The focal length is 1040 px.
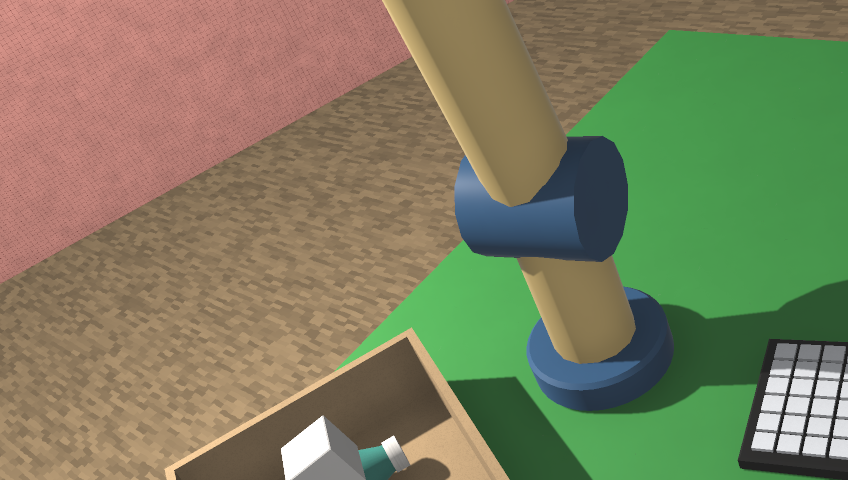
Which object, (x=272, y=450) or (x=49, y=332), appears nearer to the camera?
(x=272, y=450)

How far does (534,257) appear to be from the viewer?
2.777 ft

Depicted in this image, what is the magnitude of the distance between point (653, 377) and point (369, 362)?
25.8 centimetres

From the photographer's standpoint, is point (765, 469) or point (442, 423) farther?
point (442, 423)

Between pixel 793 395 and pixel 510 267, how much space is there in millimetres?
361

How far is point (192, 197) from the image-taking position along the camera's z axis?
3614 mm

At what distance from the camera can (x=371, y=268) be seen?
288.6 cm

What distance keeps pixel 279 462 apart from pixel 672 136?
0.570m

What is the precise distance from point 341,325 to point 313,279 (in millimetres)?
260

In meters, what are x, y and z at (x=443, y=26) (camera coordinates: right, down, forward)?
(0.013, -0.143, 0.697)

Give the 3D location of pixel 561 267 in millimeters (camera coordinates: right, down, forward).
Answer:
(112, 22, 846)

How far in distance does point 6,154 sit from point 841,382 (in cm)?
316.9

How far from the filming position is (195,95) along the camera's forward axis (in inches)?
141.72

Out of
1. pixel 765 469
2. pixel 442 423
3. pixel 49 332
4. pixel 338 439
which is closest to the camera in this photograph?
pixel 765 469

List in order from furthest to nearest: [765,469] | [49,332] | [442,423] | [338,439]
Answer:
1. [49,332]
2. [442,423]
3. [338,439]
4. [765,469]

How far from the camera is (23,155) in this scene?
3480 millimetres

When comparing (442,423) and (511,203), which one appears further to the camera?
(442,423)

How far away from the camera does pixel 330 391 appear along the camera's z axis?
0.966m

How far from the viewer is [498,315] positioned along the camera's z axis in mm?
1061

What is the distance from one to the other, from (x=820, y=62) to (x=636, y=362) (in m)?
0.508

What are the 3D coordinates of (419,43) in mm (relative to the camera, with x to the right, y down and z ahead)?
(-3, -135, 715)

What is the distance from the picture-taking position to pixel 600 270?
2.829ft

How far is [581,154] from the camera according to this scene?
2.596ft
